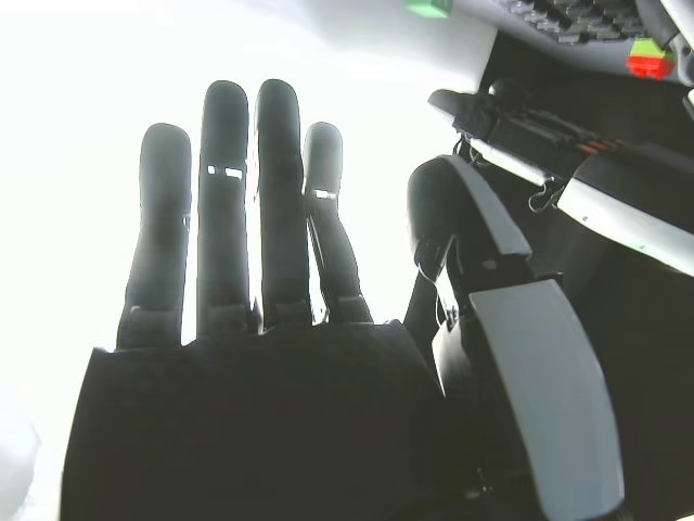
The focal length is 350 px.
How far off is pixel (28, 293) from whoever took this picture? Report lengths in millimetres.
314mm
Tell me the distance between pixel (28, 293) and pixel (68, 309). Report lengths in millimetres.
37mm
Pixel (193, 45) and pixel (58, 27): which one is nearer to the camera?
pixel (58, 27)
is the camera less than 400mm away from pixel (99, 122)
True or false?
true
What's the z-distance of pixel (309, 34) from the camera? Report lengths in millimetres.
321mm
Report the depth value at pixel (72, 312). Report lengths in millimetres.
340mm
